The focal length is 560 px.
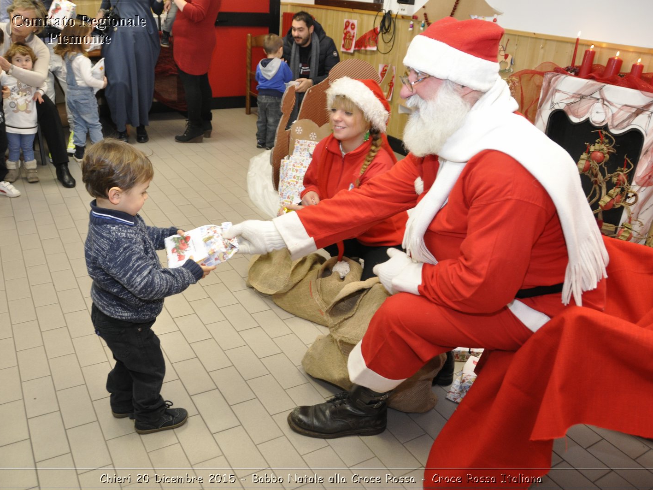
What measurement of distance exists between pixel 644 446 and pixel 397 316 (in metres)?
1.31

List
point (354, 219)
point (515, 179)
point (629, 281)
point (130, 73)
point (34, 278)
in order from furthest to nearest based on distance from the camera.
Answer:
point (130, 73), point (34, 278), point (354, 219), point (629, 281), point (515, 179)

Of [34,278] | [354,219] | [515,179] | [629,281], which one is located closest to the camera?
[515,179]

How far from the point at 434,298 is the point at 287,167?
2352 mm

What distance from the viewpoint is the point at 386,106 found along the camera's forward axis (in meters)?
3.03

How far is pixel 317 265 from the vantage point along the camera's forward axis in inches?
120

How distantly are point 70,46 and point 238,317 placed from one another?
326 centimetres

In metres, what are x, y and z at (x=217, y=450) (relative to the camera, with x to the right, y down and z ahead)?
(-0.42, 0.79, 2.14)

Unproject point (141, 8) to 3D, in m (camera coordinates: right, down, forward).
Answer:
(-1.80, -2.30, 5.39)

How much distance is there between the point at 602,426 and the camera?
1647mm

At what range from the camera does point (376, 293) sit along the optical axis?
2.47 metres

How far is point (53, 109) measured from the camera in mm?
4430

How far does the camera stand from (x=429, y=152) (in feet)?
6.57

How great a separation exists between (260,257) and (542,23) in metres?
3.08

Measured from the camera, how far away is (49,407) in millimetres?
2279

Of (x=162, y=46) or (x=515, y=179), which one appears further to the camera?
(x=162, y=46)

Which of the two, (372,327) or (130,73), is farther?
(130,73)

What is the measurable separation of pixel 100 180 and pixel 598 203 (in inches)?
134

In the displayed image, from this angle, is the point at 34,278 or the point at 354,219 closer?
the point at 354,219

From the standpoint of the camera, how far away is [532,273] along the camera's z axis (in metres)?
1.85

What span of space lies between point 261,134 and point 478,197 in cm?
438

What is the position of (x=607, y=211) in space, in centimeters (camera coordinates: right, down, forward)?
(208, -25, 415)

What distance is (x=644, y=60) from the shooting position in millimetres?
3849
